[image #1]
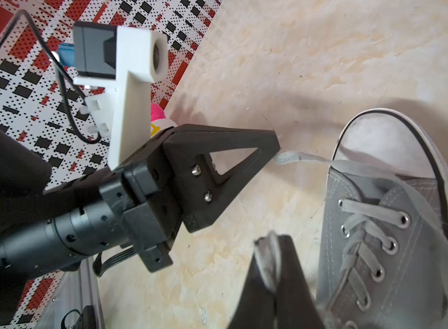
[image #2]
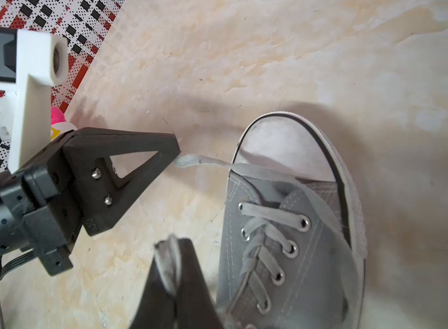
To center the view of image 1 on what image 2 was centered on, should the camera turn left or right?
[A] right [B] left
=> A
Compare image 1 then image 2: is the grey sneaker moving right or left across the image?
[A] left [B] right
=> A
